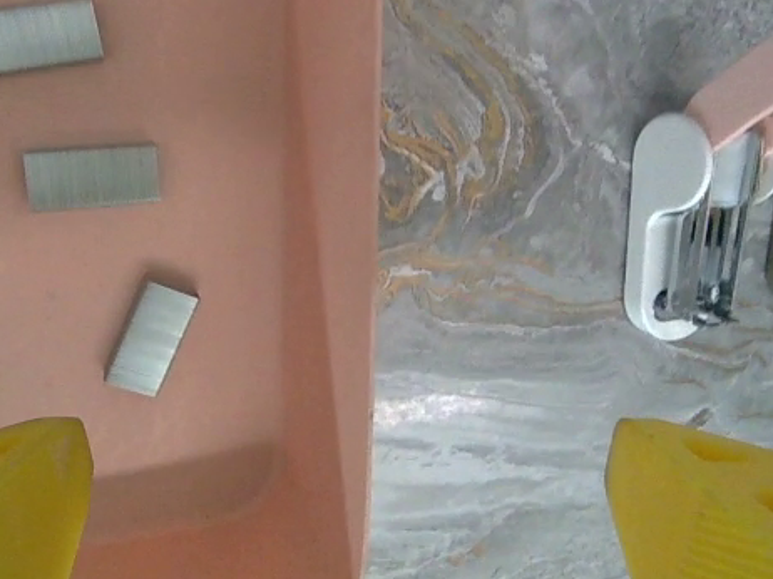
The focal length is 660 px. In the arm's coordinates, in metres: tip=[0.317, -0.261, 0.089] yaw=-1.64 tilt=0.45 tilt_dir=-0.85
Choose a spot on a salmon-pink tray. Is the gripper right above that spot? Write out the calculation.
Salmon-pink tray: at (328, 57)
Where the gripper would land: (257, 318)
Offset right in the image ≈ 0.010 m
Offset up in the image ≈ 0.059 m
Image right, in the arm's axes = (cos(yaw), sin(yaw)) = (cos(-1.64), sin(-1.64)) = (-0.069, -0.998)
Image up, in the arm's axes = (-sin(yaw), cos(yaw)) = (0.998, -0.069)
Move = offset right × image right + offset up × image up = 0.010 × (-0.069, -0.998) + 0.059 × (0.998, -0.069) = (0.058, -0.014) m
Target = tip + move = (0.317, -0.261) + (0.058, -0.014) = (0.375, -0.275) m
Distance to move = √(0.058² + (-0.014)²) = 0.060 m
Lined up (within 0.02 m)? 0.060 ≥ 0.02, so no
